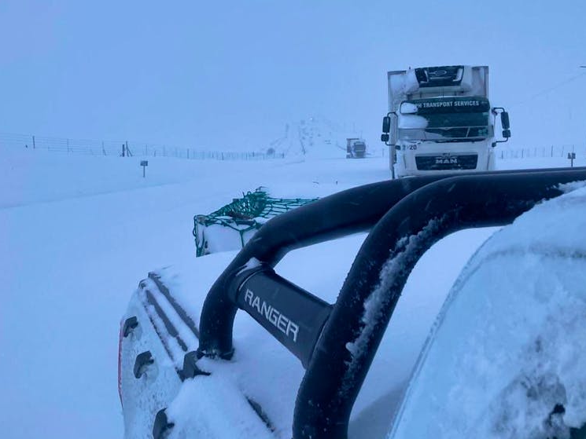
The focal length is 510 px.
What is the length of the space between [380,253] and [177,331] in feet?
3.89

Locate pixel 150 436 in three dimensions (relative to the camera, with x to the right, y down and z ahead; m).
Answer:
(-0.51, 0.77, 1.81)

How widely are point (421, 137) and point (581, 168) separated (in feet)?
42.4

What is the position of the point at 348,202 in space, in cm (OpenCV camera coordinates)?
(16, -5, 149)

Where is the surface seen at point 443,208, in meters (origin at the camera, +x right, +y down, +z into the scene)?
(0.32, -0.02, 1.11)

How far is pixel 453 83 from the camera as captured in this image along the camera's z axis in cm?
1420

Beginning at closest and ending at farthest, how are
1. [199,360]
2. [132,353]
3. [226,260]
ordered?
[199,360]
[132,353]
[226,260]

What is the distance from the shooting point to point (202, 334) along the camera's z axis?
177 centimetres

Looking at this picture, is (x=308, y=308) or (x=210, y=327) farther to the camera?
(x=210, y=327)

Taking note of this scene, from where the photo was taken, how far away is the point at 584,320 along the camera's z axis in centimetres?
64

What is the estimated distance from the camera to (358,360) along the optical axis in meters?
1.14

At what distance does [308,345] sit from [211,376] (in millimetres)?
487

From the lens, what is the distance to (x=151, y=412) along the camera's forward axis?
188cm

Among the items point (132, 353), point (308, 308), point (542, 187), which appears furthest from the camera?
point (132, 353)

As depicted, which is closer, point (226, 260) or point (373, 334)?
point (373, 334)

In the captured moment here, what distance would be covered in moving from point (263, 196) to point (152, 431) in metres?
8.91

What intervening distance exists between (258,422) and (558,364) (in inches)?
36.8

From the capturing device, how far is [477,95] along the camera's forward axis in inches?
584

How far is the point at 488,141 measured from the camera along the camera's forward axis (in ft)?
45.3

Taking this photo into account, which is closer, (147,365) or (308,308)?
(308,308)

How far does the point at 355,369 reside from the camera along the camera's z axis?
1.15 m

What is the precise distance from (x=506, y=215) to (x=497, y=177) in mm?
85

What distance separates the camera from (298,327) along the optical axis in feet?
4.44
